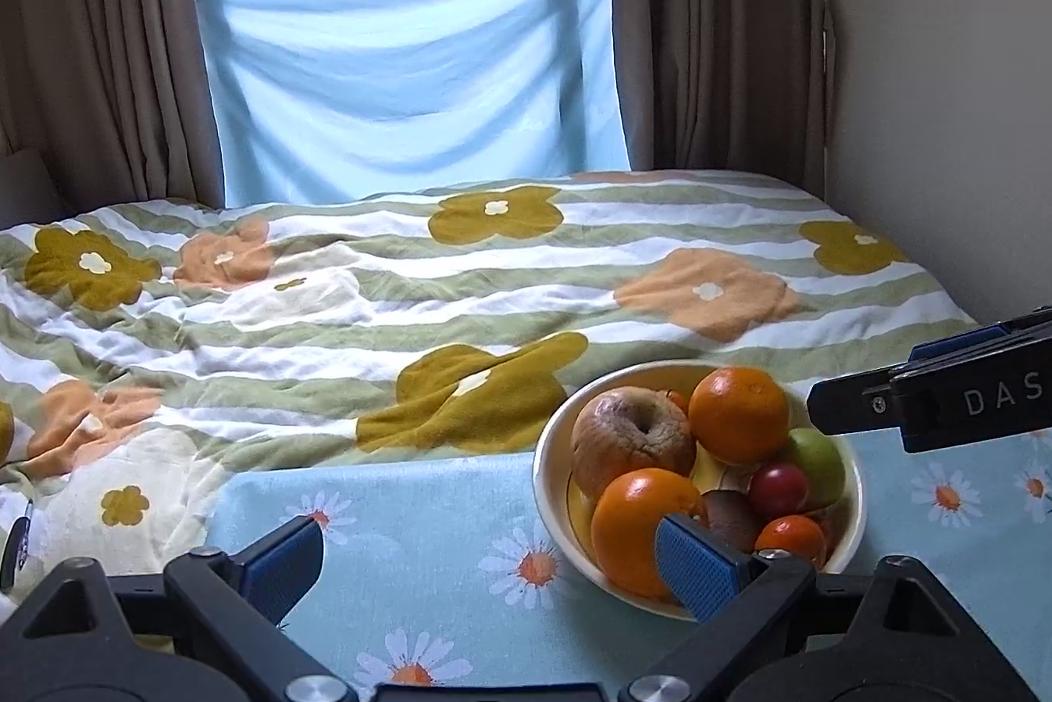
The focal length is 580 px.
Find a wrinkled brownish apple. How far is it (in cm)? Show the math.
Position in the image: (625, 429)
Edges: (572, 453), (688, 422)
Size in the image = √((688 − 572)² + (453 − 422)²) = 120 px
True size ≈ 6.6 cm
Depth = focal length × true size ÷ size in the image = 580 × 6.6 ÷ 120 = 31.9 cm
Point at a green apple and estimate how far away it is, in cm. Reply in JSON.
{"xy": [807, 447], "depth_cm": 28.9}
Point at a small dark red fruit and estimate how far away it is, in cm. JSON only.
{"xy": [777, 485], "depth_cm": 26.7}
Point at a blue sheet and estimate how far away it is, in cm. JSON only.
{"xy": [478, 66], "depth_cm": 136.4}
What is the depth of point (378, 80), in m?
1.368
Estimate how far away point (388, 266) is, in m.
1.005
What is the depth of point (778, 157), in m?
1.335
